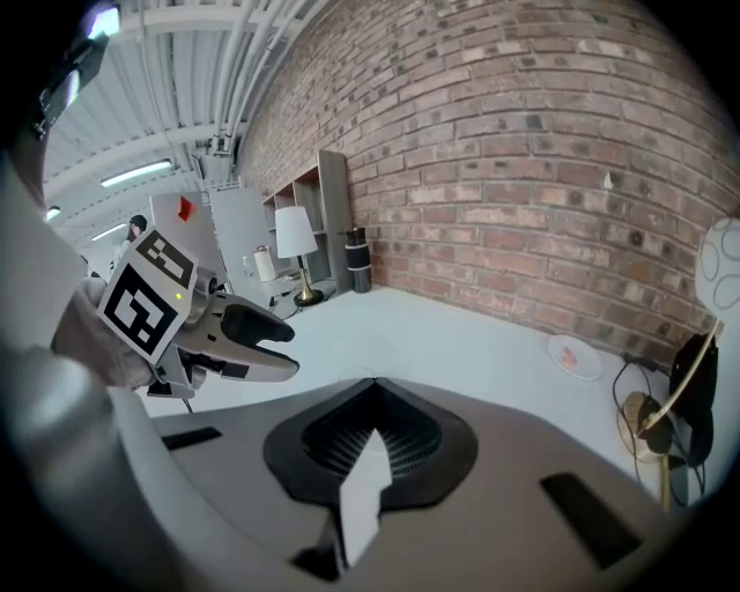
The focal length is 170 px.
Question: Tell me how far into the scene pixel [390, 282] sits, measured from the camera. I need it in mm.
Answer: Roughly 729 millimeters.

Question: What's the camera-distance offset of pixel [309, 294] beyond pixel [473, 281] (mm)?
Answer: Pixel [309, 294] is farther by 233 millimeters.

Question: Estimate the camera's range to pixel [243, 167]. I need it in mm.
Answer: Around 1982 millimeters.

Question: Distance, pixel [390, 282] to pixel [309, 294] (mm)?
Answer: Just about 343 millimeters.

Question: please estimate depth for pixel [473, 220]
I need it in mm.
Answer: Close to 421 millimeters.

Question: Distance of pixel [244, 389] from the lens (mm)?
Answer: It's 307 millimeters away.

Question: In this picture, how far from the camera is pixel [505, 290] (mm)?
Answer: It's roughly 421 millimeters from the lens.

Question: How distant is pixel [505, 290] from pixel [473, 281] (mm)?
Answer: Around 96 millimeters.

